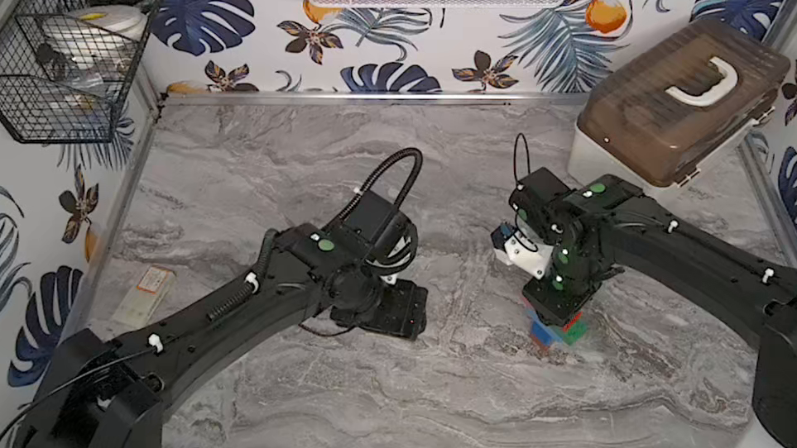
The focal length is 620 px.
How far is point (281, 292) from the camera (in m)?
0.55
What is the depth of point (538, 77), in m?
1.26
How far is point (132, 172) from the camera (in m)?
1.18
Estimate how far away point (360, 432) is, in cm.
84.2
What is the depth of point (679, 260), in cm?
55.3
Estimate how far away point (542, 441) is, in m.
0.83
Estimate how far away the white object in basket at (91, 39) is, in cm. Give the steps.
Endpoints: (45, 39), (137, 39)
Physical size ≈ 11.9 cm
Apparent size = 137 - 45 = 92 px
Depth = focal length × physical size / apparent size = 620 × 11.9 / 92 = 80.2 cm
